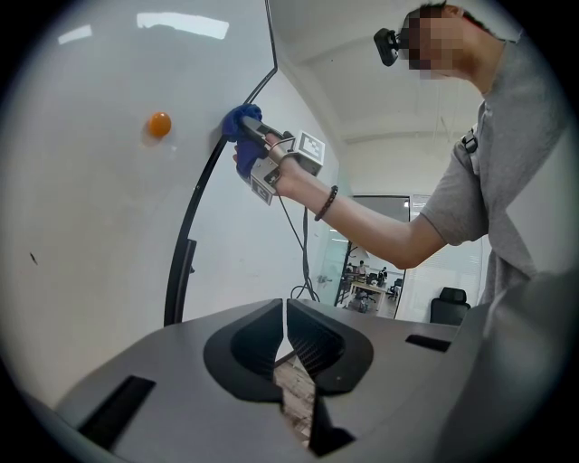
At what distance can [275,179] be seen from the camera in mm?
242

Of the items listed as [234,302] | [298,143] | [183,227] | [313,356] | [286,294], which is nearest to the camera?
[313,356]

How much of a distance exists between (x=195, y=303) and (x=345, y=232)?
2.227 feet

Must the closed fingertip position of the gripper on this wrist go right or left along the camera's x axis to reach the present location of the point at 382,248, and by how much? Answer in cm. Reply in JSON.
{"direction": "right", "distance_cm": 17.9}

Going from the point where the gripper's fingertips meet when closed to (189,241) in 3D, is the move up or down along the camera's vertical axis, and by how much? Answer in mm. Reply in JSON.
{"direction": "up", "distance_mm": 36}

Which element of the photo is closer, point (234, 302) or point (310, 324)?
point (310, 324)

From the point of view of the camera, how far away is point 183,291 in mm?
201

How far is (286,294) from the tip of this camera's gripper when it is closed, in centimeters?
102.7

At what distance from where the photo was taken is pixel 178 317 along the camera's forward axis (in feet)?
0.623

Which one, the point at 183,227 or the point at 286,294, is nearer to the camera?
the point at 183,227

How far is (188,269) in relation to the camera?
21.2cm

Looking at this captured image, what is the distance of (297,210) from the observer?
1.057 meters

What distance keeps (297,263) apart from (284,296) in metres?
0.282

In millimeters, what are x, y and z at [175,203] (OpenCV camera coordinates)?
(-172, -44, 171)

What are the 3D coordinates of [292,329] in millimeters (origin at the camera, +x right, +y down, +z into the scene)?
(3, 77, 94)

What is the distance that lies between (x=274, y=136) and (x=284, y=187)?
105 millimetres

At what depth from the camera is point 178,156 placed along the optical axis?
14.9 centimetres

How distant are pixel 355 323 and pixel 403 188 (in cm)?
238.4

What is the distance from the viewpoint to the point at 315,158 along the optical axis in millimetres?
243

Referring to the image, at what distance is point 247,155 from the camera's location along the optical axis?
248 mm

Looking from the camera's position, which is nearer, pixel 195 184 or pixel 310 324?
pixel 310 324

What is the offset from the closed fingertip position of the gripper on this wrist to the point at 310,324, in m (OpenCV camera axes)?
(0.006, 0.005, -0.034)

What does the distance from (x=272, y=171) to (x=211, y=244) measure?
19.63 inches

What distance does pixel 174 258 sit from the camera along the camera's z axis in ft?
0.610

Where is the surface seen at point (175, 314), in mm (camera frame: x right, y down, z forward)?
(-209, 153, 186)

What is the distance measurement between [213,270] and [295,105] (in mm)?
1418

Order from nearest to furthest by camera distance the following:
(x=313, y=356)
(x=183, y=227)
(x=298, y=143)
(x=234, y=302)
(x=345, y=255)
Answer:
(x=313, y=356)
(x=183, y=227)
(x=298, y=143)
(x=234, y=302)
(x=345, y=255)
